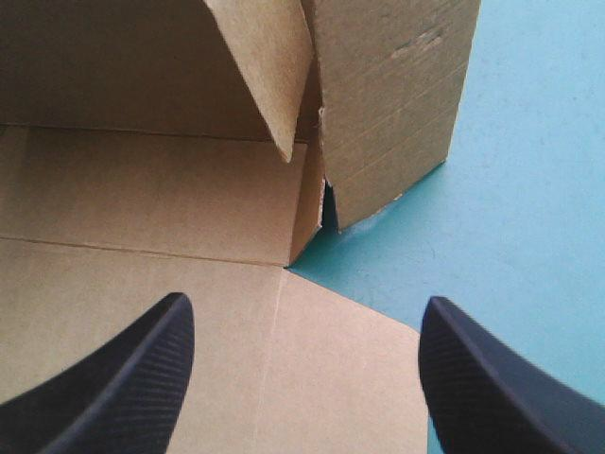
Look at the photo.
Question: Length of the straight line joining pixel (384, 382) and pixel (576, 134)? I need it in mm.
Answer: roughly 215 mm

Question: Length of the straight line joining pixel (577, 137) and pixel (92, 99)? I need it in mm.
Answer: roughly 337 mm

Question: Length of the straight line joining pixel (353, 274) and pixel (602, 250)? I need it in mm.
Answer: roughly 157 mm

